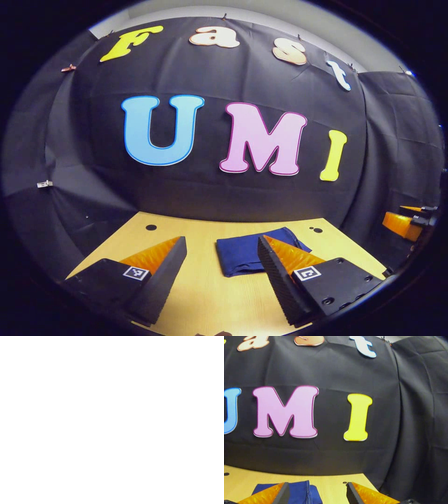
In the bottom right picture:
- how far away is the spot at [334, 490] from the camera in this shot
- It's about 53.3 centimeters away.
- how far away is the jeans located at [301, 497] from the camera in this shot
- It's about 39.4 centimeters away.
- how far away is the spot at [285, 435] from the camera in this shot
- It's about 58.0 centimeters away.
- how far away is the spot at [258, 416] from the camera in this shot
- It's about 53.3 centimeters away.
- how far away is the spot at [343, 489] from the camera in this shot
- It's about 54.2 centimeters away.
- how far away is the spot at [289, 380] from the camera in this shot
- It's about 57.5 centimeters away.
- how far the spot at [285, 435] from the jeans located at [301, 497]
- Looks like 37.8 centimeters.
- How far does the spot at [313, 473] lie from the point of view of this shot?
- About 66.6 centimeters.
